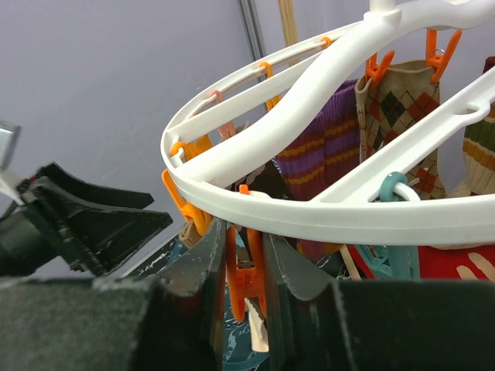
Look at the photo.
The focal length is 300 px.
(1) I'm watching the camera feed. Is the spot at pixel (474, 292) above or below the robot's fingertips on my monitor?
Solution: below
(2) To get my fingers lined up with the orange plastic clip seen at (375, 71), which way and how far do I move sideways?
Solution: 142 mm right
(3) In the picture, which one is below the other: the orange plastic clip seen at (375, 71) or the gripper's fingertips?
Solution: the gripper's fingertips
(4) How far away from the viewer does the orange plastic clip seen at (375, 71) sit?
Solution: 336 mm
